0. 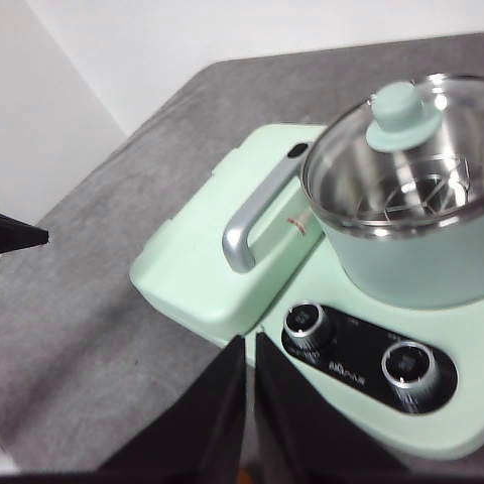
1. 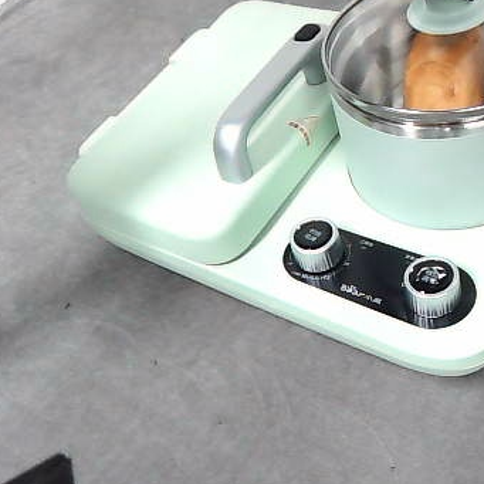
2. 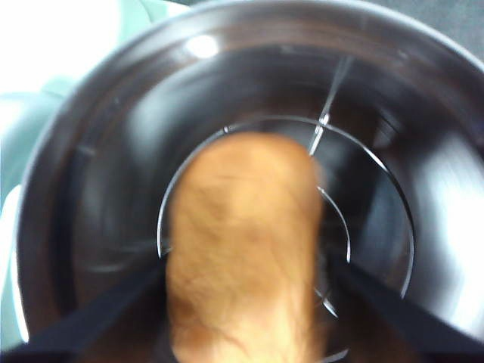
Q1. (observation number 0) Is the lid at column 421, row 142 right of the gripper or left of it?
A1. right

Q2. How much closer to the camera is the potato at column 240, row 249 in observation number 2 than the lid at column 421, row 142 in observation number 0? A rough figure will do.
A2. 195 millimetres

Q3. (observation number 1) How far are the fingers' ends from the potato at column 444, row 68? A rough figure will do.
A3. about 331 millimetres

